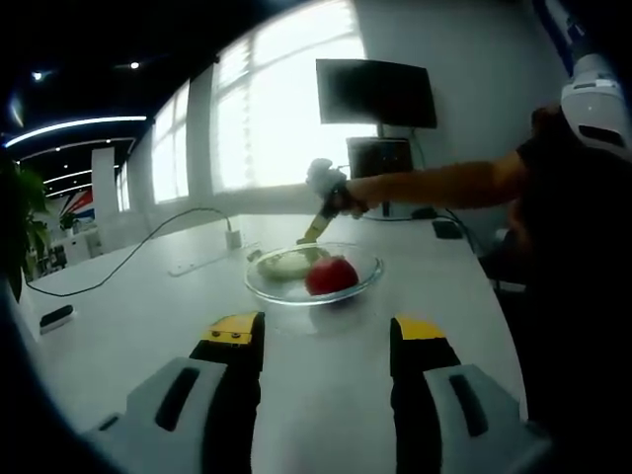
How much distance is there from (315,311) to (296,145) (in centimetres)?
156.0

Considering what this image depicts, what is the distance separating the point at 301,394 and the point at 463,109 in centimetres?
147.4

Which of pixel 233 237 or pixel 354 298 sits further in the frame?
pixel 233 237

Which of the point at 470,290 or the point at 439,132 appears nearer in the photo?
the point at 470,290

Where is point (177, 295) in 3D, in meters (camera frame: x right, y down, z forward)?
(-0.253, 0.113, 0.285)

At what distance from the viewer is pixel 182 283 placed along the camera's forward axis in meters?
0.33

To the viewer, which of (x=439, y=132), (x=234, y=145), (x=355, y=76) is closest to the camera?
(x=355, y=76)

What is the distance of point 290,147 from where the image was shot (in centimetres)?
161.2

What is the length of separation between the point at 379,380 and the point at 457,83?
5.014 feet

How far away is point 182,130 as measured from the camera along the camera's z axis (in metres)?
2.40

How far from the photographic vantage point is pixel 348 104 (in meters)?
0.87

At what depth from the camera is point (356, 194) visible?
409 millimetres

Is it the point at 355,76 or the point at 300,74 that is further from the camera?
the point at 300,74

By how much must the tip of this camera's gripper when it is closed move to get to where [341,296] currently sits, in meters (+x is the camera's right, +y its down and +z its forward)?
(0.022, 0.022, 0.098)

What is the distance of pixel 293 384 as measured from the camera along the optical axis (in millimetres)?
142

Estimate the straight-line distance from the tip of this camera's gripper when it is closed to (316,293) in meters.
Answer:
0.13

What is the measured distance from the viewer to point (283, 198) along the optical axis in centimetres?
173.6

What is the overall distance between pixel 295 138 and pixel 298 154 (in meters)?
0.14

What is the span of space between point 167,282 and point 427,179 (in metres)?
0.55

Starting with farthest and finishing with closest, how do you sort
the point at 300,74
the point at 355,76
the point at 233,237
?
the point at 300,74 → the point at 355,76 → the point at 233,237

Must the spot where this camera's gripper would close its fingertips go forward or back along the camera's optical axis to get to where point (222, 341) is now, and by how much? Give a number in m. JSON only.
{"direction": "back", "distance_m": 0.052}

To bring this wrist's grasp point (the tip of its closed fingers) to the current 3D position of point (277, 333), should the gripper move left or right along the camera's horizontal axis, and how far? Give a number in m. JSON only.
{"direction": "left", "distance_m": 0.049}

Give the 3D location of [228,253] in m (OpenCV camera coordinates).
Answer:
(-0.252, 0.060, 0.516)

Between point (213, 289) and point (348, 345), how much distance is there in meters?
0.25

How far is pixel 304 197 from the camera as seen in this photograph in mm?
1642

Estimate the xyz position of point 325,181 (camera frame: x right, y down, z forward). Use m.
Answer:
(0.004, -0.102, 0.426)

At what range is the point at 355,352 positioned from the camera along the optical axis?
0.18 m
